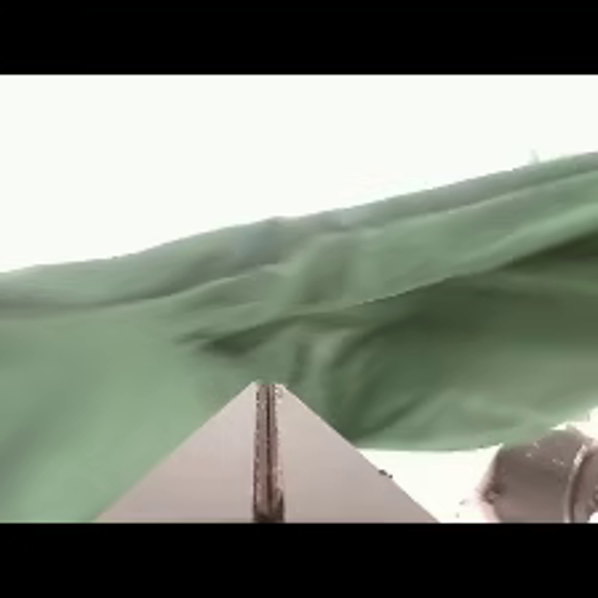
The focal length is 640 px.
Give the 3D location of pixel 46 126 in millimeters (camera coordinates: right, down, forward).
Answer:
(-109, -86, 300)

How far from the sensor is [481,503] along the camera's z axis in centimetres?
58.4

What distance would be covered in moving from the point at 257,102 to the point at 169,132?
0.064 metres

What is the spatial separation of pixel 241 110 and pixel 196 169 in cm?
4.6

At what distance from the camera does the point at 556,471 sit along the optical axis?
551 millimetres

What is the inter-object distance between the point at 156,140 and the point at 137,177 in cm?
2.3

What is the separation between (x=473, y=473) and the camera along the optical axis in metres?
0.572

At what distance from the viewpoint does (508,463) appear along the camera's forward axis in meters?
0.579

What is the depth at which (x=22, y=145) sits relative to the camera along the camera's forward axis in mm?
295

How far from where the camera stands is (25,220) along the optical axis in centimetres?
30.1

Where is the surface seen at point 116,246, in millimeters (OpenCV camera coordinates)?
(-84, -32, 332)

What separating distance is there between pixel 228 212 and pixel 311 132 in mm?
81

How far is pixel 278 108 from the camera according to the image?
15.30 inches

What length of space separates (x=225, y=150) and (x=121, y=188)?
0.228 feet

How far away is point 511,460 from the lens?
578 mm

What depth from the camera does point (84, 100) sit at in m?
0.310

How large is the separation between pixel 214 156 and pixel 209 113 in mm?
23

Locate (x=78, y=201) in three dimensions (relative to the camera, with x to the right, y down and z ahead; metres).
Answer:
(-0.099, -0.053, 0.317)
